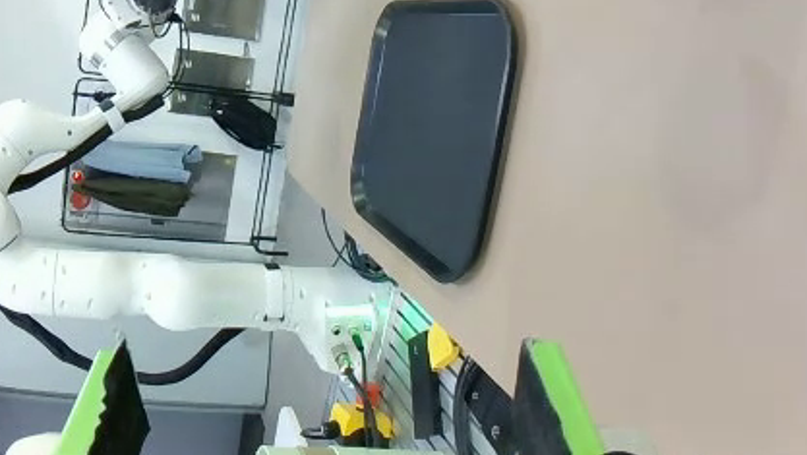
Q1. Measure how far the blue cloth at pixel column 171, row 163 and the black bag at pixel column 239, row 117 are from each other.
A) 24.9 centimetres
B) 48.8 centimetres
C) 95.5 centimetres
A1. B) 48.8 centimetres

